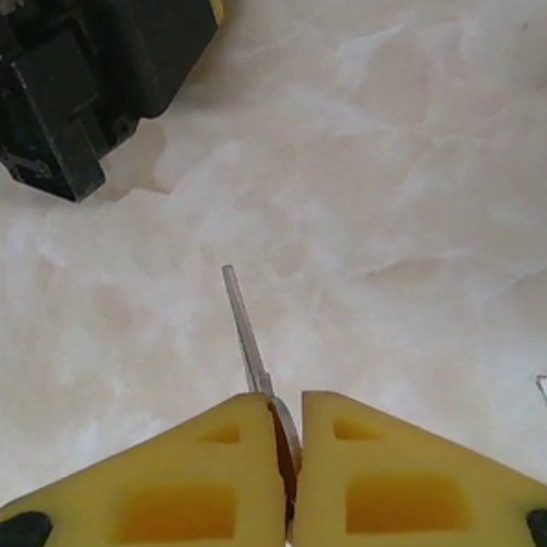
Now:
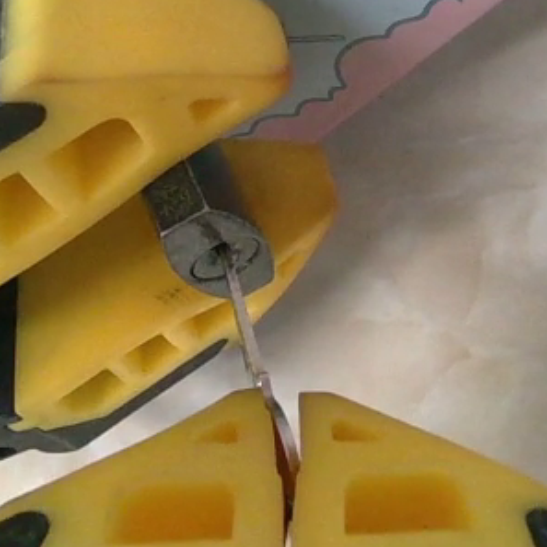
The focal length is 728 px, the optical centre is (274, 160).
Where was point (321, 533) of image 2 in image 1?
on the gripper
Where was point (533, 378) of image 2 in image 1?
[480, 150]
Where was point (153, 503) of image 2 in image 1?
on the gripper
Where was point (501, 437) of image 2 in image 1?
[465, 192]
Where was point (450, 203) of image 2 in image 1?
[393, 39]
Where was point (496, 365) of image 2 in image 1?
[452, 147]
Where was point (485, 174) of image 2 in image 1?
[417, 12]
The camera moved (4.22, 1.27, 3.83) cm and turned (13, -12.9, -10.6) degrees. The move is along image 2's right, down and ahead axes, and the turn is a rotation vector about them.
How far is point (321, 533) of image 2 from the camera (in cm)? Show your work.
Match in image 1: it moves with the camera, so can't triangulate
Depth ~ 6.1 cm
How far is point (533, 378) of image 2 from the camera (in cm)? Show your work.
Match in image 1: (480, 150)
Lens distortion: small
Corrected for the turn = (480, 150) rotated by (-13, 12.9, 10.6) degrees = (664, 385)
Parallax in x = 664 - 533 = 131 px
Pixels from centre = 664 - 274 = 390 px
Depth = (focal length * move right - pixels from centre * move ahead) / parallax = (728 * 4.22 - 390 * 3.83) / 131 = (3072.16 - 1493.7) / 131 = 1578.46 / 131 = 12.0 cm
